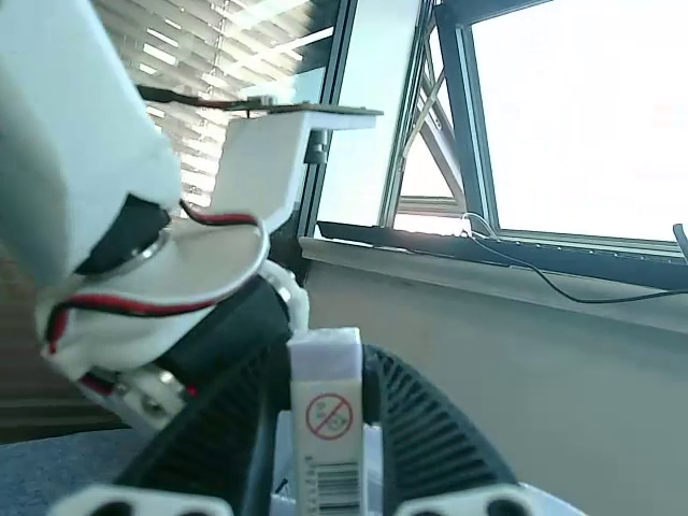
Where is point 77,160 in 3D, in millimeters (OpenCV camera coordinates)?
(-47, -17, 82)

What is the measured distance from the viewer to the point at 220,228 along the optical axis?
0.406 ft

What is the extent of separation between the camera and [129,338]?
9.7cm

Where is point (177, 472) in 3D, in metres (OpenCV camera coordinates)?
(-0.030, 0.036, 0.081)

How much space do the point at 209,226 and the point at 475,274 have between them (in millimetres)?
391

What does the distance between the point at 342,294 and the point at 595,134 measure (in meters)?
0.493

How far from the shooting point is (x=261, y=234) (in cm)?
11.9

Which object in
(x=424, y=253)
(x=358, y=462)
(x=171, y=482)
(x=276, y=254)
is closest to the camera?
(x=171, y=482)

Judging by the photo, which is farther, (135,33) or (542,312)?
(135,33)

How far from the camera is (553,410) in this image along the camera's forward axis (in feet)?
1.435

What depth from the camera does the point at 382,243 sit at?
1.917 feet

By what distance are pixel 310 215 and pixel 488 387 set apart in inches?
15.56

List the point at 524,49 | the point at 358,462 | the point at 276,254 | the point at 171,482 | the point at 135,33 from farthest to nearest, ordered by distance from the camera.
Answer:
the point at 524,49
the point at 276,254
the point at 135,33
the point at 358,462
the point at 171,482

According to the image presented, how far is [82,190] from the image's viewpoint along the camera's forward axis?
8.5 cm

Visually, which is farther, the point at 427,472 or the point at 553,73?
the point at 553,73

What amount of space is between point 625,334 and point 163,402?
392 millimetres

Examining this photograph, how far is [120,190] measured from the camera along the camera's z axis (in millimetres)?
92

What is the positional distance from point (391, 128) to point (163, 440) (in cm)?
85.3

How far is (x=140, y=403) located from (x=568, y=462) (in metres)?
0.422

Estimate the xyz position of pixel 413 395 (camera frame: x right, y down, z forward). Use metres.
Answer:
(0.012, 0.029, 0.103)

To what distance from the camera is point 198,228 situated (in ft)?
0.409

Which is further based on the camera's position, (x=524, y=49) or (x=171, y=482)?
(x=524, y=49)

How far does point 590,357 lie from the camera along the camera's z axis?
41.6 cm
